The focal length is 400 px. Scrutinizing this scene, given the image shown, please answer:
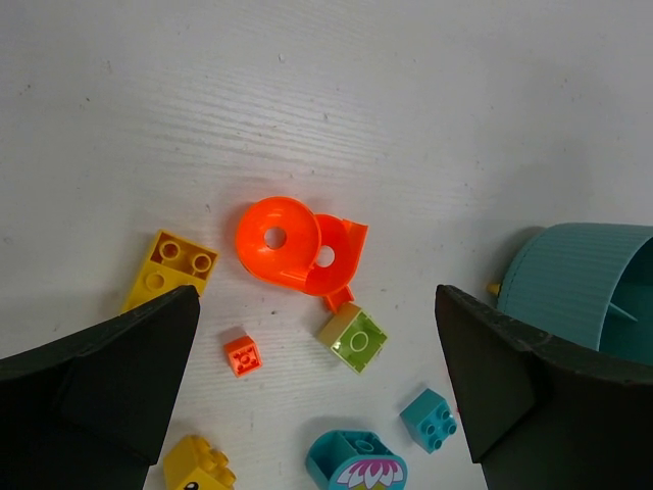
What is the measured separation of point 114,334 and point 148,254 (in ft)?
0.332

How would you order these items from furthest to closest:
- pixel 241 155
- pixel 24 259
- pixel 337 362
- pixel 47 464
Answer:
pixel 337 362
pixel 241 155
pixel 24 259
pixel 47 464

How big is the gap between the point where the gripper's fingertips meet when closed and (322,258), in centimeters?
10.2

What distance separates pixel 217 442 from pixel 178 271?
113mm

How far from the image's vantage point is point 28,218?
0.179 meters

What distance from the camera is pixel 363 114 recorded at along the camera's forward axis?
253mm

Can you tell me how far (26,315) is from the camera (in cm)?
18.4

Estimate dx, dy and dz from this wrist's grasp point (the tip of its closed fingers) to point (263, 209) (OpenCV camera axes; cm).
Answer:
(-2.9, -3.8, 6.1)

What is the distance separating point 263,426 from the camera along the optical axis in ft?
0.819

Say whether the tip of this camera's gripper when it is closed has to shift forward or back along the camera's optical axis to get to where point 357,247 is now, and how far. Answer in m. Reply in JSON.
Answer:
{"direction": "forward", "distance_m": 0.078}

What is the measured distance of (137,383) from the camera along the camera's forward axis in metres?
0.104

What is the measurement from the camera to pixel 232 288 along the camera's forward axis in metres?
0.229

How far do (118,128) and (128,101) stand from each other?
1.4 cm

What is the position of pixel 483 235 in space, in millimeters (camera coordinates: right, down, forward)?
(123, -12, 318)

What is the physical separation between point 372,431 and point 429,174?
19.1 centimetres

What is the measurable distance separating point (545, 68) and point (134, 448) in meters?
0.380

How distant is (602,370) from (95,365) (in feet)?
0.329

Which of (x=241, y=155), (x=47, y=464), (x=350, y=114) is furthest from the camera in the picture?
(x=350, y=114)

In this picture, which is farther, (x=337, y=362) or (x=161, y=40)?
(x=337, y=362)

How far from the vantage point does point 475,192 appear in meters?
0.308

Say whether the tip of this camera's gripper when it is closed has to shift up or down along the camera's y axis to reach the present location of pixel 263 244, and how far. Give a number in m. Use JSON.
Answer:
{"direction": "up", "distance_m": 0.020}

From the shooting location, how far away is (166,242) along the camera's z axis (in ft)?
0.621

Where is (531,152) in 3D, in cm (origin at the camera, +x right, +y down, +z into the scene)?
(16.9, -8.2, 33.3)

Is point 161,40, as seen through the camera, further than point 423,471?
No

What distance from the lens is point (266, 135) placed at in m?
0.226

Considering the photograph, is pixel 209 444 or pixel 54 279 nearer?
pixel 54 279

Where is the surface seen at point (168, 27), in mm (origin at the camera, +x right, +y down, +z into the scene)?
(-80, -111, 196)
